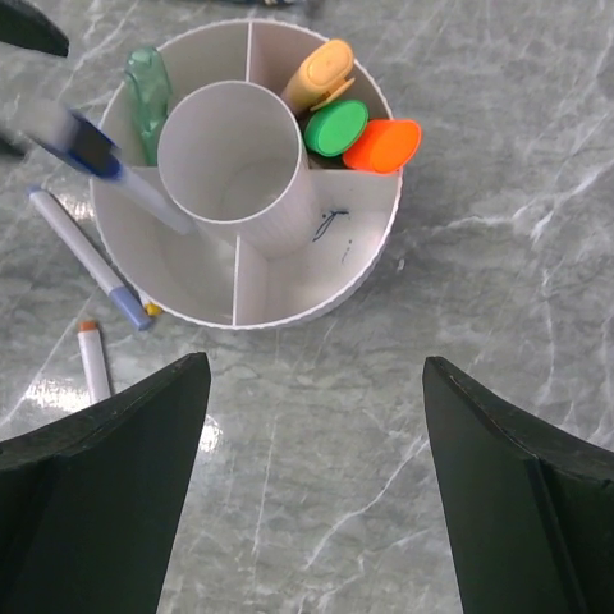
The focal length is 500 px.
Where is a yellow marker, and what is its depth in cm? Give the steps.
Pixel: (319, 79)
Opposite edges: (304, 59), (337, 97)
Apparent span = sqrt((337 - 304)**2 + (97 - 59)**2) = 50 px
True span ~ 1.9 cm
Distance from the camera = focal length * true span / apparent span = 500 * 1.9 / 50 = 19.0 cm
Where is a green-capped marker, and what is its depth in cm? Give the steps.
Pixel: (337, 124)
Opposite edges: (311, 150), (360, 101)
Apparent span = sqrt((360 - 311)**2 + (150 - 101)**2) = 69 px
True span ~ 2.8 cm
Distance from the camera = focal length * true span / apparent span = 500 * 2.8 / 69 = 20.3 cm
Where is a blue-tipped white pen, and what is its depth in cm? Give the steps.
Pixel: (55, 214)
Opposite edges: (33, 187), (146, 327)
Apparent span = sqrt((146 - 33)**2 + (327 - 187)**2) = 180 px
True span ~ 12.4 cm
Distance from the camera = focal length * true span / apparent span = 500 * 12.4 / 180 = 34.4 cm
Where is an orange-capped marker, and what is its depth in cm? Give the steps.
Pixel: (388, 143)
Opposite edges: (352, 146), (417, 146)
Apparent span = 417 - 352 = 65 px
True span ~ 2.7 cm
Distance from the camera = focal length * true span / apparent span = 500 * 2.7 / 65 = 20.8 cm
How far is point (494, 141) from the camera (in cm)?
32.5
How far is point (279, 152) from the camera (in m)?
0.282
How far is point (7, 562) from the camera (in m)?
0.062
